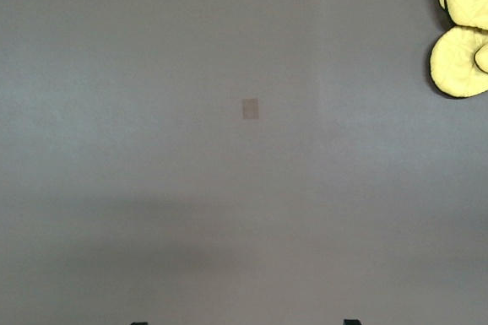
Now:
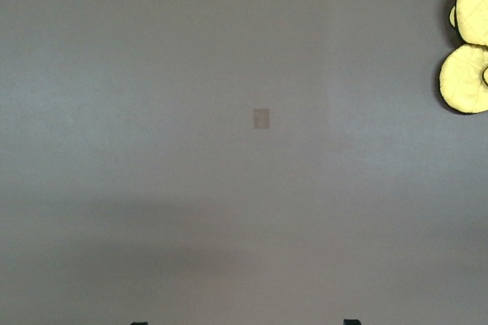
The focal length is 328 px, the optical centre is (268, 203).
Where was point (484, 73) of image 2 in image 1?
[475, 55]
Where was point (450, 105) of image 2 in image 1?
[441, 89]
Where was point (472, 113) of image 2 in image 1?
[464, 97]
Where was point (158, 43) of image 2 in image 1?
[143, 35]
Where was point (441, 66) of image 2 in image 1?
[432, 49]
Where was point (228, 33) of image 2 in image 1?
[214, 22]
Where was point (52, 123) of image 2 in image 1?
[40, 119]
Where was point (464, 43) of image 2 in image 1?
[455, 25]
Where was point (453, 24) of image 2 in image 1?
[443, 6]
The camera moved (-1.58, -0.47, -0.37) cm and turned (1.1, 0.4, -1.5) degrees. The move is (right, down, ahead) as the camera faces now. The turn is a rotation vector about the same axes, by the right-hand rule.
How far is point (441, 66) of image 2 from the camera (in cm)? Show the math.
Match in image 1: (432, 49)
Lens distortion: small
With the camera's turn undone = (432, 49) rotated by (-1.1, -0.4, 1.5) degrees = (432, 61)
Shift in x = 432 − 441 = -9 px, too small to triangulate
Depth ≈ 47.8 cm
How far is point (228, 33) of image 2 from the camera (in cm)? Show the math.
Match in image 1: (214, 22)
Lens distortion: small
With the camera's turn undone = (214, 22) rotated by (-1.1, -0.4, 1.5) degrees = (217, 29)
Shift in x = 217 − 228 = -11 px
Pixels from centre = 217 − 268 = -51 px
Depth = (focal length × move right − pixels from centre × move ahead) ÷ shift = (328 × (-1.58) − (-51) × (-0.37)) ÷ (-11) = (-518.24 − 18.87) ÷ (-11) = -537.11 ÷ (-11) = 48.8 cm
